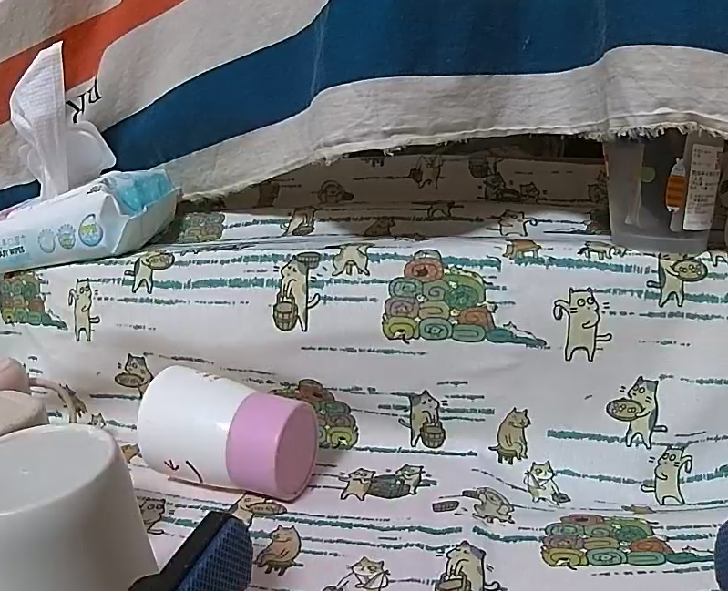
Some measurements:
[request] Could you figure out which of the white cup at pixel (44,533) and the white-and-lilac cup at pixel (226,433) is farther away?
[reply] The white-and-lilac cup.
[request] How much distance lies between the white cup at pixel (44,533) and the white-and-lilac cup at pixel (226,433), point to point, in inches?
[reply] 7.7 in.
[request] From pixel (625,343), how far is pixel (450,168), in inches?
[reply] 9.8 in.
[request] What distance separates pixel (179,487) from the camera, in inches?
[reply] 14.5 in.
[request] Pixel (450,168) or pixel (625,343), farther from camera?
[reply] Pixel (450,168).
